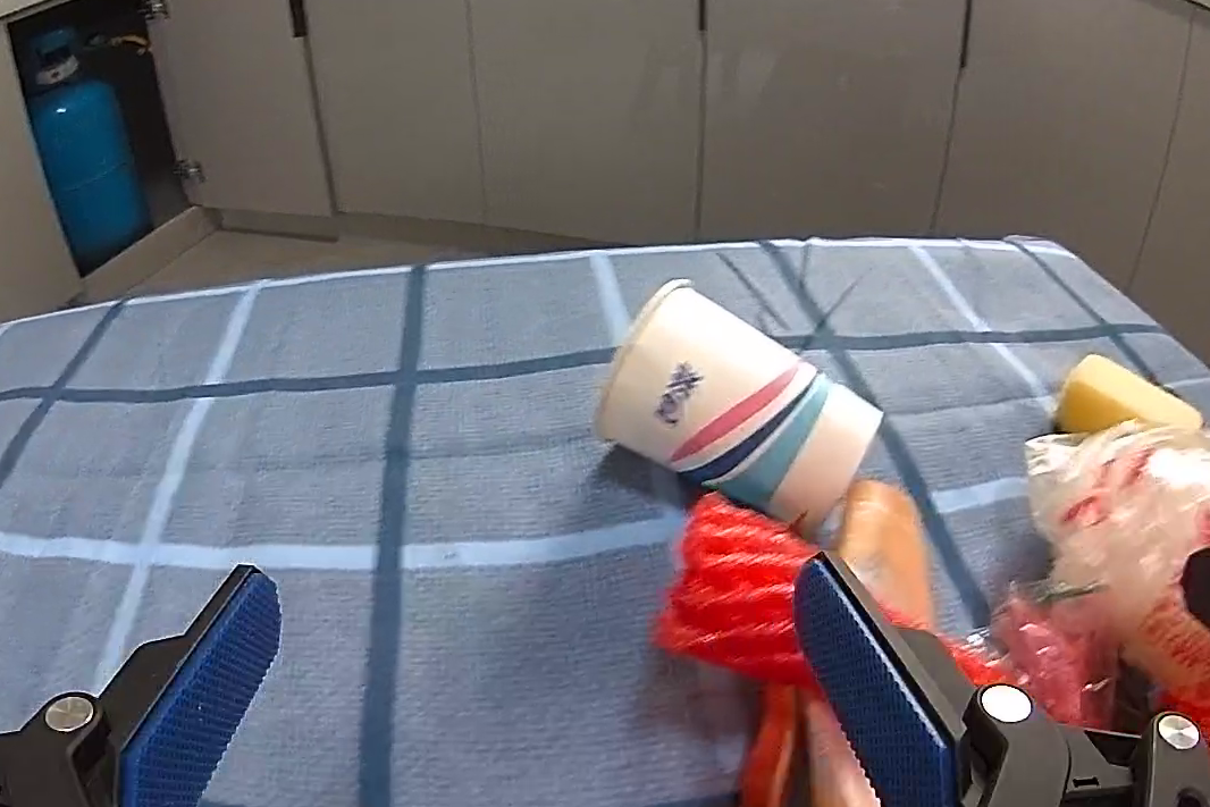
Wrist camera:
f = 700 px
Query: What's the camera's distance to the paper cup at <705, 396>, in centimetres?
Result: 22.0 centimetres.
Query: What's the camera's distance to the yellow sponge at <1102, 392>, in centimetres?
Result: 21.4 centimetres.
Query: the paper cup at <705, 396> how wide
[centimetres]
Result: 5.4 centimetres.
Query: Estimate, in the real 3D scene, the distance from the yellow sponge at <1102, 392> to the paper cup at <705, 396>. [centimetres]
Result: 17.5 centimetres.
